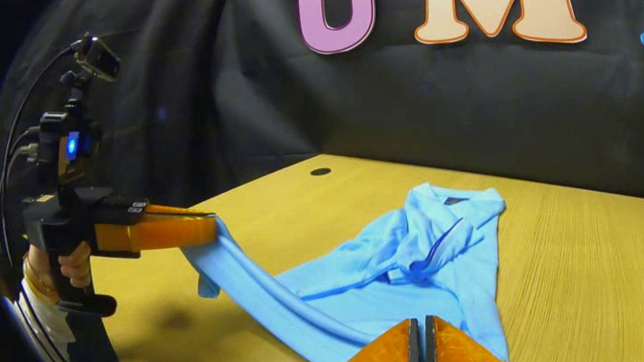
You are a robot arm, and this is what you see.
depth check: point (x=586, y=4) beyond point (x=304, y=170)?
No.
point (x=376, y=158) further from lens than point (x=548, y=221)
Yes.
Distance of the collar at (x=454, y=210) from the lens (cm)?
42.3 cm.
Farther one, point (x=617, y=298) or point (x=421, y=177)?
Point (x=421, y=177).
